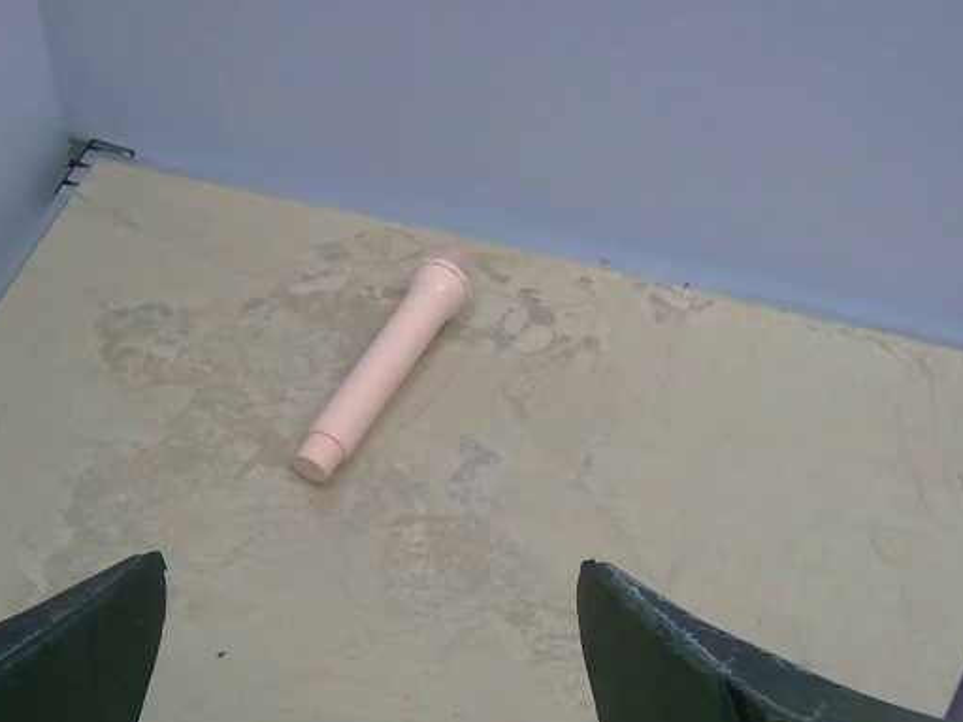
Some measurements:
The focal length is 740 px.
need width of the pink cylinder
My estimate is 3.2 centimeters.

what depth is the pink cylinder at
It's about 50.4 centimeters away.

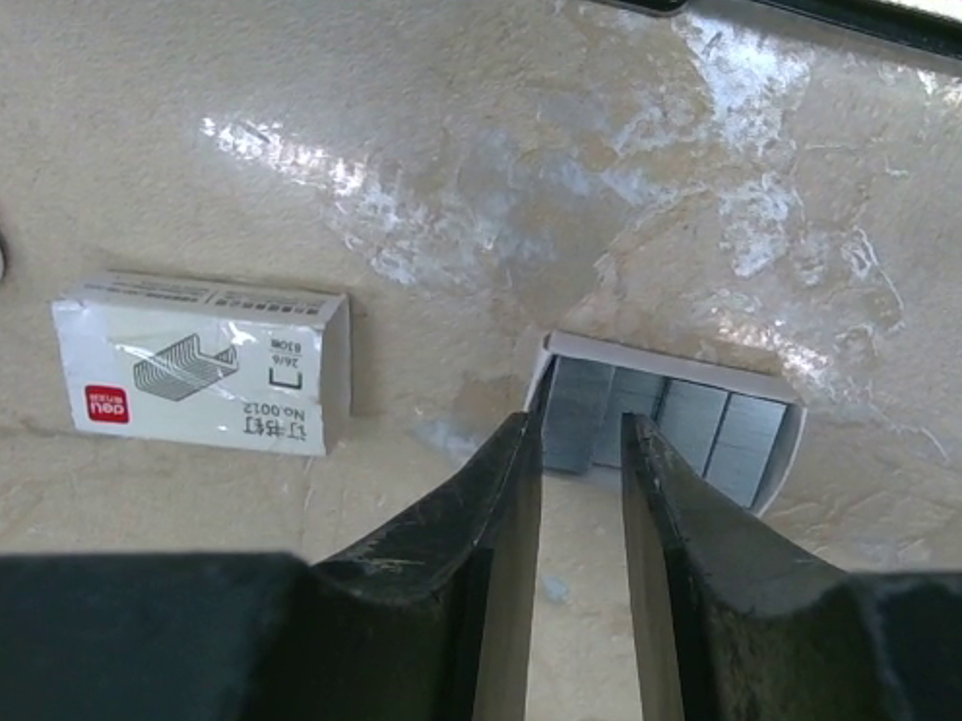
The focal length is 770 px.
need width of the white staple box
My estimate is 3.3 centimeters.

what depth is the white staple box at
It's about 15.4 centimeters away.

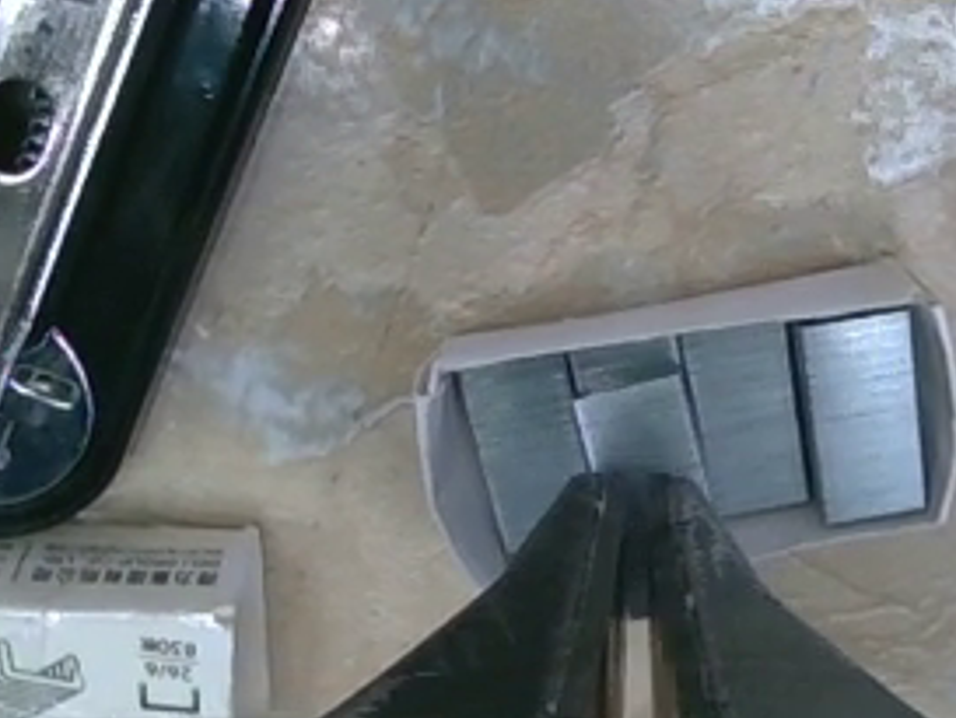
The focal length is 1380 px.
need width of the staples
My estimate is 1.1 centimeters.

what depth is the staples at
It's about 16.1 centimeters away.

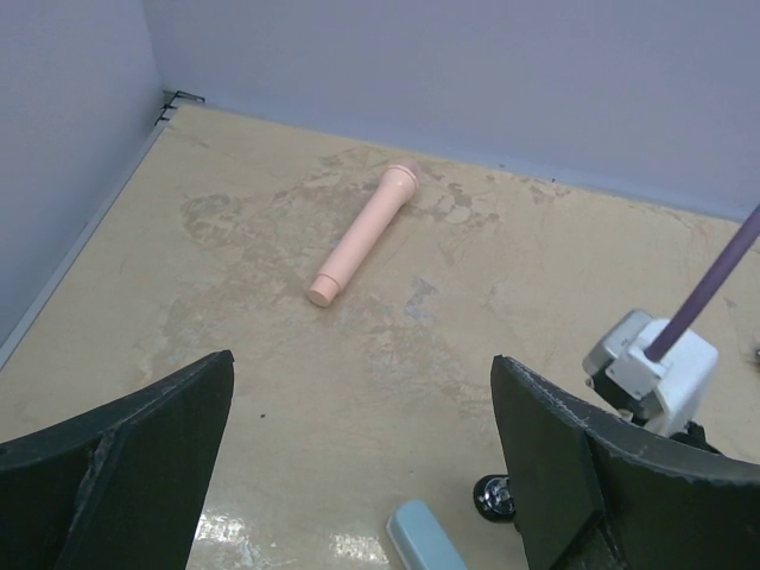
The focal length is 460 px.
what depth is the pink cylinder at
It's about 50.6 centimeters away.

